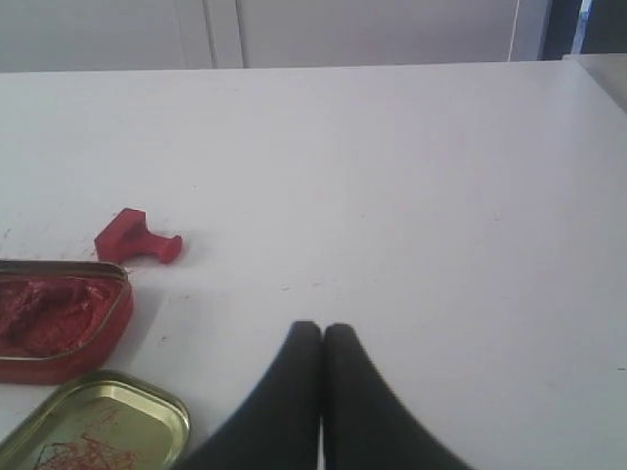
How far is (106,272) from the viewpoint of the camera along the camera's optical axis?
384mm

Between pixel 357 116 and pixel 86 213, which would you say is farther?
pixel 357 116

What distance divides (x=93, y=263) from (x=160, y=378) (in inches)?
3.92

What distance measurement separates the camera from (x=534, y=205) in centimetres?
44.6

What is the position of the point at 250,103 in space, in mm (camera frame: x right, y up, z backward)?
(-74, 155, -644)

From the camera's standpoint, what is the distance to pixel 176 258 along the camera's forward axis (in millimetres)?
420

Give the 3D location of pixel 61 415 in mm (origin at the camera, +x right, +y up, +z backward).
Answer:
(-138, -99, -310)

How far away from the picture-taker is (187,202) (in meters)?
0.48

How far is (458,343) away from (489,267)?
0.254 ft

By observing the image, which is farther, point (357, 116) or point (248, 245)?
point (357, 116)

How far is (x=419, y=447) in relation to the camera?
0.07 metres

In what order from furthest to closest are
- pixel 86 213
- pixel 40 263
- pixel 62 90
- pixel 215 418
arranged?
pixel 62 90 > pixel 86 213 > pixel 40 263 > pixel 215 418

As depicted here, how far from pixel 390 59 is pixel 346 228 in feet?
1.64

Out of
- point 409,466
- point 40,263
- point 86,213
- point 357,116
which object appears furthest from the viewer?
point 357,116

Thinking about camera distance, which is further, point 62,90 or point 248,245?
point 62,90

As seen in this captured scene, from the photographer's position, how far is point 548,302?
0.36m

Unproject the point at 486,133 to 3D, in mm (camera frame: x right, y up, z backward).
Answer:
(174, 102, -548)

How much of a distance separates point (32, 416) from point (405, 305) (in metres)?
0.23

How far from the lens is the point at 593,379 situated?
0.31 metres

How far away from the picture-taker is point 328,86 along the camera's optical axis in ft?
2.21

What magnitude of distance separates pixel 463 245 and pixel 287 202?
15.2 centimetres

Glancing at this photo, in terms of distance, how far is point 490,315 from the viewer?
355 mm

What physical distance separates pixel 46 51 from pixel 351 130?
629 mm
